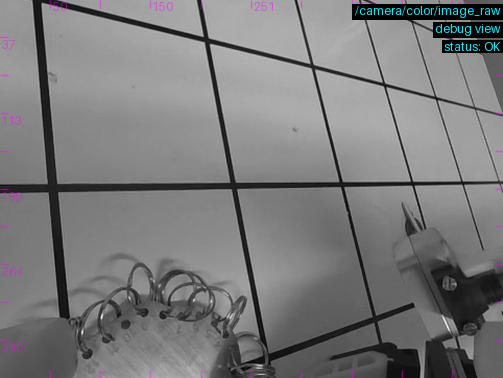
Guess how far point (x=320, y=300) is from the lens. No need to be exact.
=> 26 cm or so.
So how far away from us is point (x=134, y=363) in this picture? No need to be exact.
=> Somewhere near 19 cm.
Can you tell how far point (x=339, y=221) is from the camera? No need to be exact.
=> It's about 30 cm away.
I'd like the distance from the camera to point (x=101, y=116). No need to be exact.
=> Roughly 21 cm from the viewpoint.
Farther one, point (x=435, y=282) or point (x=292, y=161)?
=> Point (x=292, y=161) lies farther out.
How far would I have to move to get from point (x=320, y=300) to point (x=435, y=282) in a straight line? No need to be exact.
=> Straight line: 11 cm.
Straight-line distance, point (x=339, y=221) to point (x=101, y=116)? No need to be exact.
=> Around 17 cm, point to point.
